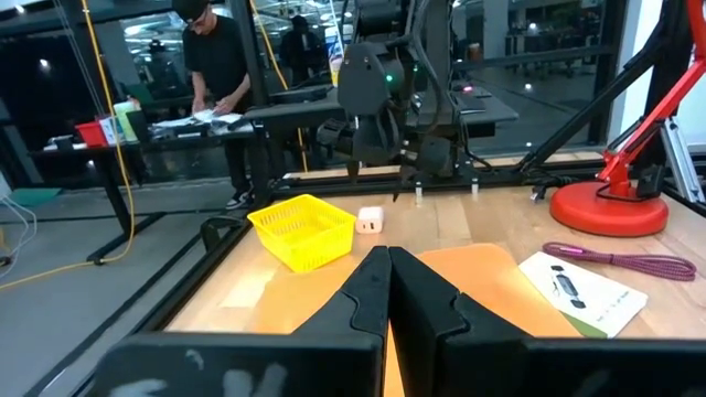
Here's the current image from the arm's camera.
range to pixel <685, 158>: 22.9 inches.
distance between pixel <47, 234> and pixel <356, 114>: 143.3 inches.
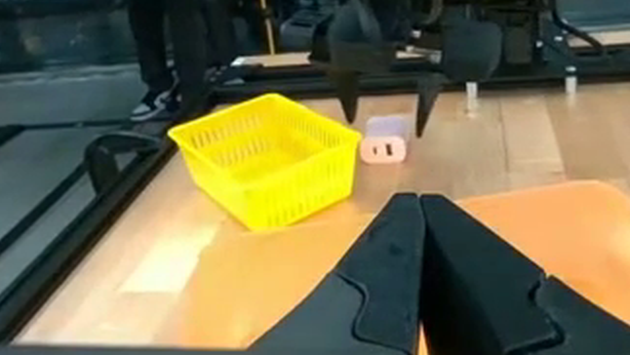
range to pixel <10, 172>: 108.2 inches.
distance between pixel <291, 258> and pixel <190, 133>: 8.9 inches.
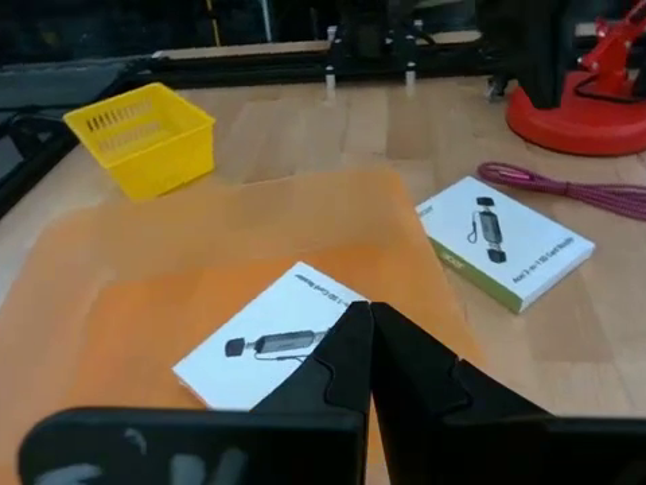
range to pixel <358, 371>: 2.7 inches.
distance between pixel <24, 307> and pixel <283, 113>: 15.0 inches.
